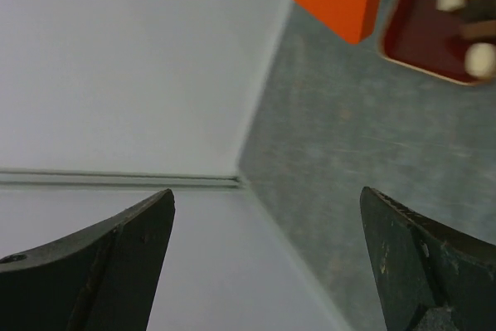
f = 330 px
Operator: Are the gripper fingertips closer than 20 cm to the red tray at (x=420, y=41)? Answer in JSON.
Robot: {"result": false}
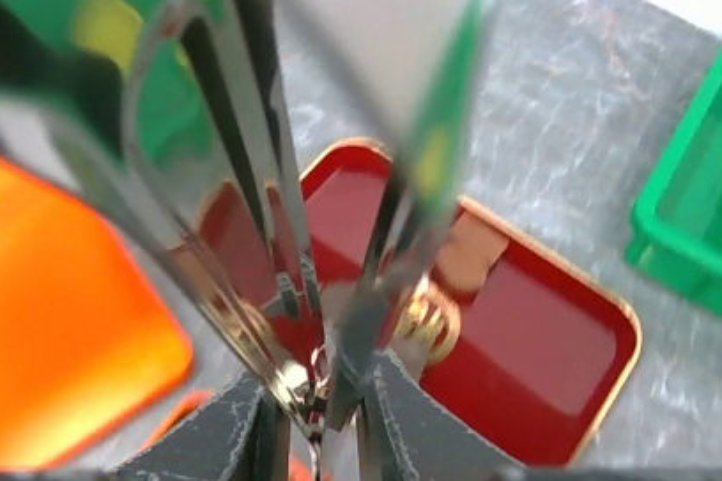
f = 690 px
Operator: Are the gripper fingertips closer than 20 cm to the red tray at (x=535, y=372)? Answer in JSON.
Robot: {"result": false}
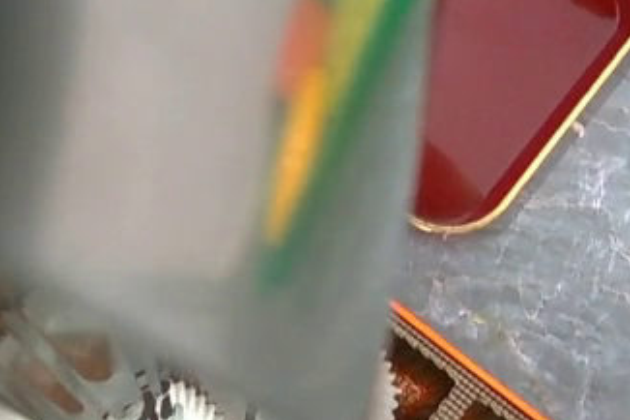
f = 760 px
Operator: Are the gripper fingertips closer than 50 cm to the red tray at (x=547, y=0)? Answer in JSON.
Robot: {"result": true}
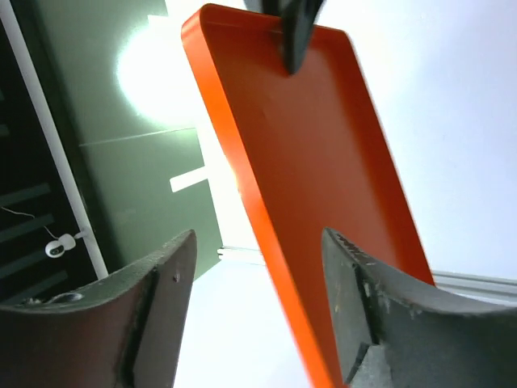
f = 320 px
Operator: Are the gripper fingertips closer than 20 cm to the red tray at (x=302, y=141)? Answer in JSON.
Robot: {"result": true}
